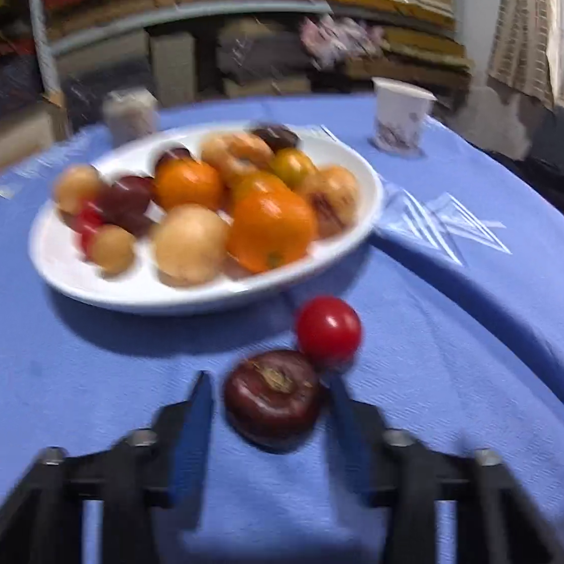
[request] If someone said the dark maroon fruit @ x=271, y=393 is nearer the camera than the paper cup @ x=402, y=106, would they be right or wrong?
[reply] right
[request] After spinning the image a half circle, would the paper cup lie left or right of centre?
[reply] left
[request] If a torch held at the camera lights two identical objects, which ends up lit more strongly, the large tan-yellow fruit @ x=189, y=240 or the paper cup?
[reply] the large tan-yellow fruit
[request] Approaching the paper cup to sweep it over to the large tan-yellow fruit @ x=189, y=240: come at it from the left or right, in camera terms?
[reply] right
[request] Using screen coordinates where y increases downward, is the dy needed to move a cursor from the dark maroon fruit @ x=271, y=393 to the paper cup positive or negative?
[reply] negative
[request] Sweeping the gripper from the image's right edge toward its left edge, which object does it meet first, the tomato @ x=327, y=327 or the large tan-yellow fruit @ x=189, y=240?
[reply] the tomato
